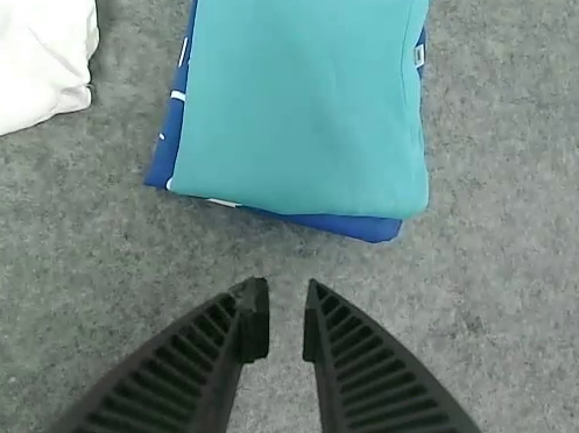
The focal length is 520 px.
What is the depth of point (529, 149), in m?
0.412
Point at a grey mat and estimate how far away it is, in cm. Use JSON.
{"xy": [58, 232], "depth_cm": 27.6}
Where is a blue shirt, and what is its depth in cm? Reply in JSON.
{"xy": [361, 226], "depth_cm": 31.2}
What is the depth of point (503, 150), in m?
0.402
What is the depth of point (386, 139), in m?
0.300
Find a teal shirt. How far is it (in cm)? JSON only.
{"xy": [303, 80], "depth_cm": 29.8}
